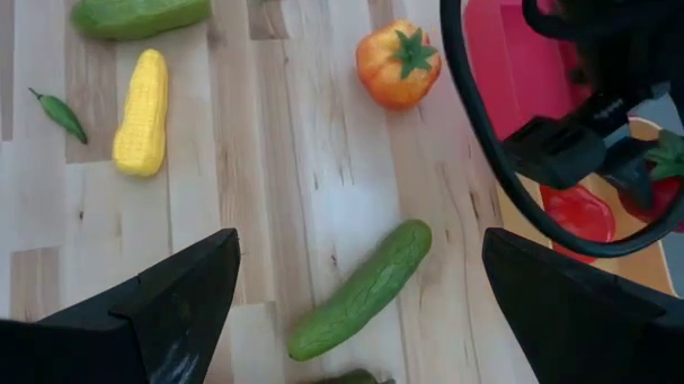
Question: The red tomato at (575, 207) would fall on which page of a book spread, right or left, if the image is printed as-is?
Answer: right

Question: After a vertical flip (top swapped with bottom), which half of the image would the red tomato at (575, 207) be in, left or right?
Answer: right

